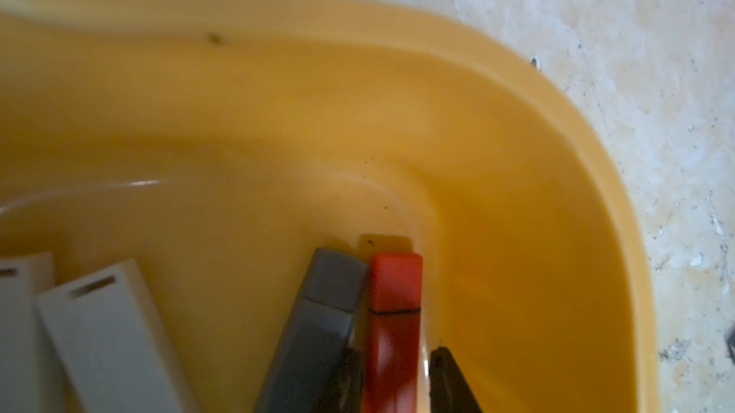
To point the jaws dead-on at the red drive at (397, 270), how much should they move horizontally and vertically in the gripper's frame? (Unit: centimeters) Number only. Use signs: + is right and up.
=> -0.2, 2.2
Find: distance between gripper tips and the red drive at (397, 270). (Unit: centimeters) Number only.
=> 2.6
